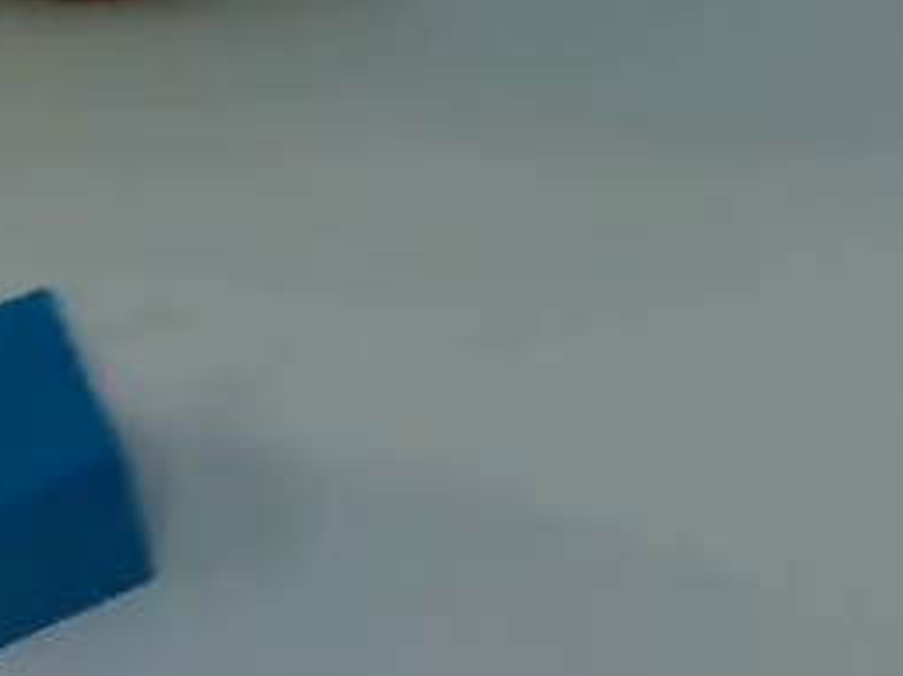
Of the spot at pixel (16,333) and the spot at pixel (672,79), the spot at pixel (16,333) is higher.
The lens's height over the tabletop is 38.8 cm.
